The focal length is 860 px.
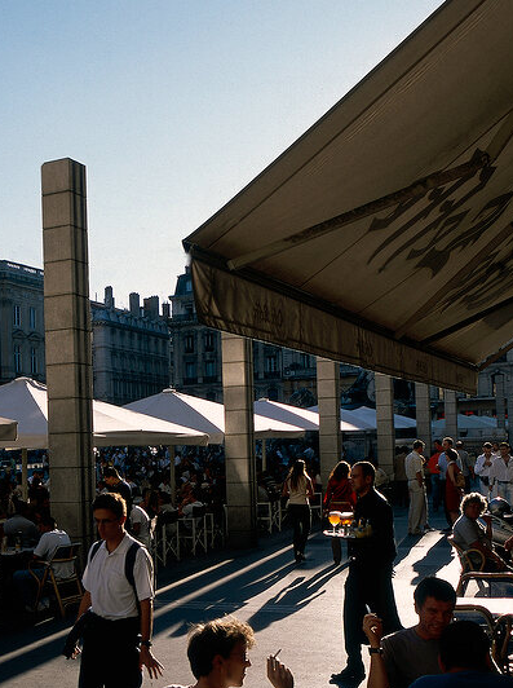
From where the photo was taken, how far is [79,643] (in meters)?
5.98

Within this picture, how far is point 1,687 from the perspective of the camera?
7.01 metres

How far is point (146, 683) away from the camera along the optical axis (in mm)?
7262

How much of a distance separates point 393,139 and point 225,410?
14.0 meters

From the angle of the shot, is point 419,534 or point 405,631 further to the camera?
point 419,534

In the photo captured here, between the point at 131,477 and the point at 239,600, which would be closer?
the point at 239,600

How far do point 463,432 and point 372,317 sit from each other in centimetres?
3306

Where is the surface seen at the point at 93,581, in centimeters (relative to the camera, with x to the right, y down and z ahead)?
(-101, 147, 516)

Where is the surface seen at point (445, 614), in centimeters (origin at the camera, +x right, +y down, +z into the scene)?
(92, 133, 421)

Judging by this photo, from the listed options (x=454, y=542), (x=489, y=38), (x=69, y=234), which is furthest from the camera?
(x=69, y=234)

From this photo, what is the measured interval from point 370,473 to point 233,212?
13.8 feet

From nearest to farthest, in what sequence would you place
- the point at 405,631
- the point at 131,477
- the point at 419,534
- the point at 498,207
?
the point at 405,631 < the point at 498,207 < the point at 419,534 < the point at 131,477

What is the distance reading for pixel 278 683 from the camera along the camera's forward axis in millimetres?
3202

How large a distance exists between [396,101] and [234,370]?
1398 cm

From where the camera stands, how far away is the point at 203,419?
16981 millimetres

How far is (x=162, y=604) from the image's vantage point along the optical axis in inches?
426

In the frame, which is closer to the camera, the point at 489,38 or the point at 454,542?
the point at 489,38

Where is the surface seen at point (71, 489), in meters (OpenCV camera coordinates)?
(-2.43, 1.91, 11.05)

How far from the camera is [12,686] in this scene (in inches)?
278

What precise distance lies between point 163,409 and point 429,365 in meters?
11.0

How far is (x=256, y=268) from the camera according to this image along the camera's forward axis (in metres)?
4.02

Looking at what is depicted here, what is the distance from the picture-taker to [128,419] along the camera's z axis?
1464 cm

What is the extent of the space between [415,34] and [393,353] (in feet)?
9.11
